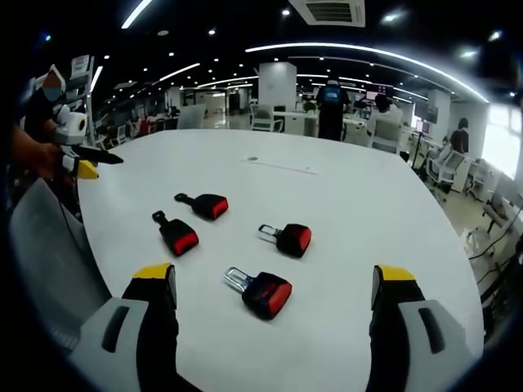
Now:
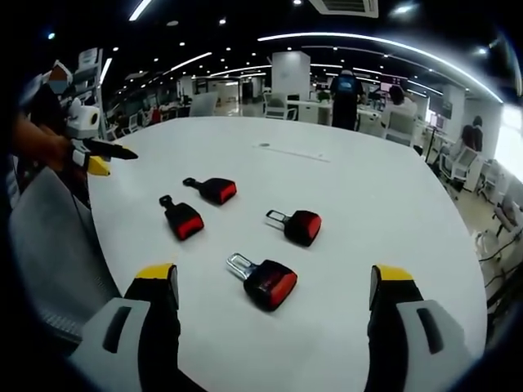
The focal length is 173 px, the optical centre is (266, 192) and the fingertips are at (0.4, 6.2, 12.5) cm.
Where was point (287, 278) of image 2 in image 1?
[282, 289]
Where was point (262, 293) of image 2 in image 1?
[260, 303]
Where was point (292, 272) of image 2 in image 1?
[287, 282]
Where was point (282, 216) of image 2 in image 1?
[274, 230]
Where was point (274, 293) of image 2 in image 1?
[272, 303]
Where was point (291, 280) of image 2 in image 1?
[286, 290]
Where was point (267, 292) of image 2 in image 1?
[265, 302]
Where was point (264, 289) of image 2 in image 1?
[261, 299]
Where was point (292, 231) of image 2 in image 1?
[284, 244]
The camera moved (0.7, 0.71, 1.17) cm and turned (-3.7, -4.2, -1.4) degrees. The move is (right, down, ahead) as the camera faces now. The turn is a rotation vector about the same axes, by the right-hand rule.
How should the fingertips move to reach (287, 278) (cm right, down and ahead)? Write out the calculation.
In image 1: (282, 289)
Lens distortion: too large to triangulate
Depth by eye ≈ 17.6 cm
Right of the camera ≈ 2.3 cm
Down from the camera ≈ 9.7 cm
From the fingertips = (right, down, depth) - fingertips = (2.3, 9.7, 17.6) - (0.4, 6.2, 12.5) = (1.9, 3.5, 5.1) cm
Is that point where the fingertips would close? no
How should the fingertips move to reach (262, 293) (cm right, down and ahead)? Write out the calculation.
In image 1: (260, 303)
Lens distortion: too large to triangulate
Depth by eye ≈ 16.3 cm
Right of the camera ≈ -0.4 cm
Down from the camera ≈ 10.8 cm
From the fingertips = (right, down, depth) - fingertips = (-0.4, 10.8, 16.3) - (0.4, 6.2, 12.5) = (-0.8, 4.6, 3.8) cm
Is that point where the fingertips would close? no
